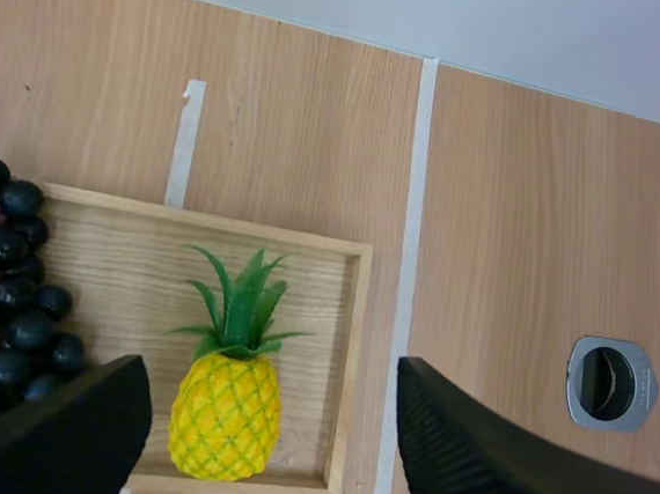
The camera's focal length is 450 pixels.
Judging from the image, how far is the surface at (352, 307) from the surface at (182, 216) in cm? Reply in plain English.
As the crow flies, the surface at (352, 307) to the surface at (182, 216) is 11.9 cm.

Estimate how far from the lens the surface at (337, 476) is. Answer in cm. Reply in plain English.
The camera is separated from the surface at (337, 476) by 27.2 cm.

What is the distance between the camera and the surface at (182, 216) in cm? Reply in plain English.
The camera's distance to the surface at (182, 216) comes out to 26.7 cm.

